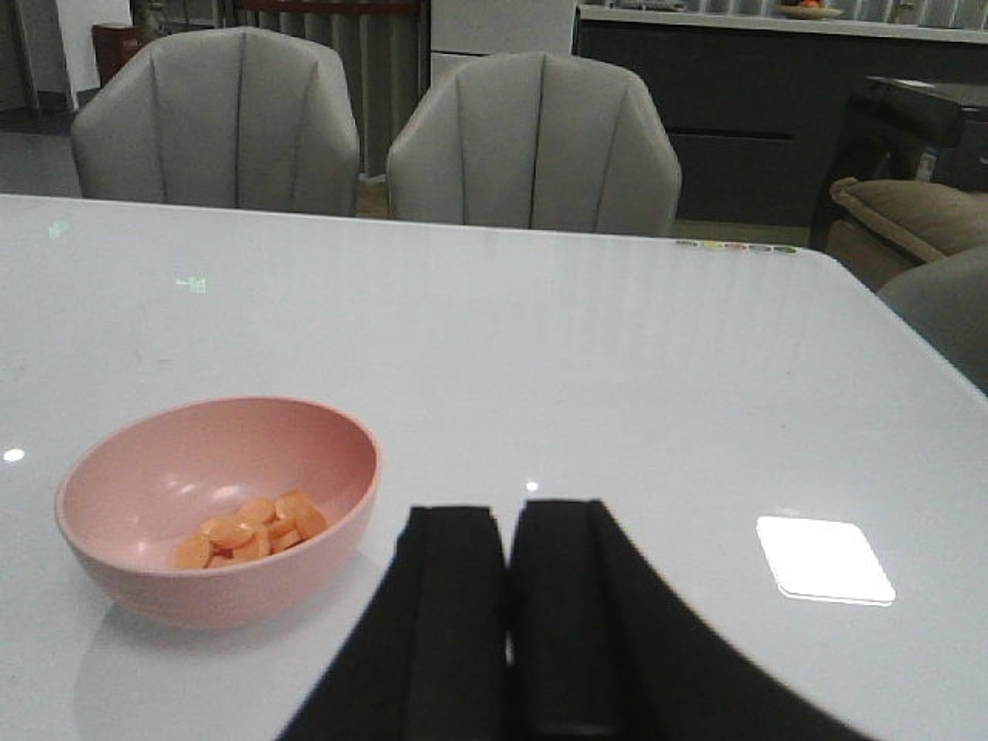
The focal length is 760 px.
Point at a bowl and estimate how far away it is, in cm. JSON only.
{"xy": [187, 463], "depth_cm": 37.1}
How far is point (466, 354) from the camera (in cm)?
59.4
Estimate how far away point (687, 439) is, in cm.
49.7
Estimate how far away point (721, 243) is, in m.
0.890
